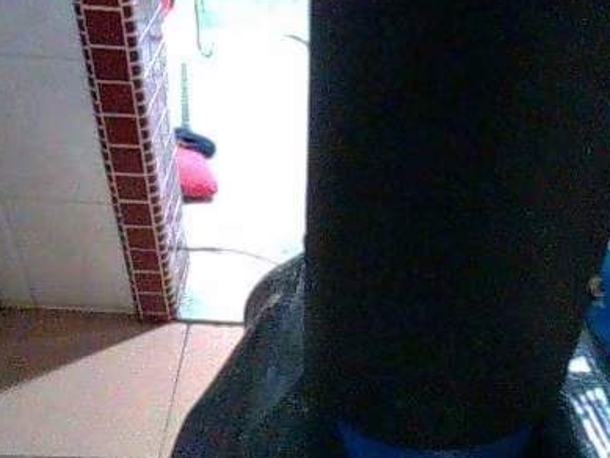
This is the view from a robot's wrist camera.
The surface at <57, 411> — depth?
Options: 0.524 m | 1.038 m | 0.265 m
1.038 m
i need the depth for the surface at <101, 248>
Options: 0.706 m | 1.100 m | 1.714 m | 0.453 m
1.100 m
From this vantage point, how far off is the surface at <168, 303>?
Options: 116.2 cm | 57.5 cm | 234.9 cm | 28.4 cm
116.2 cm
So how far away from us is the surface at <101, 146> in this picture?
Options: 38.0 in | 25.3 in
38.0 in
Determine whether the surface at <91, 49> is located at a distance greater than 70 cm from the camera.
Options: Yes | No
Yes
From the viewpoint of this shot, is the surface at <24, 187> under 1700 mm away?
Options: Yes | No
Yes
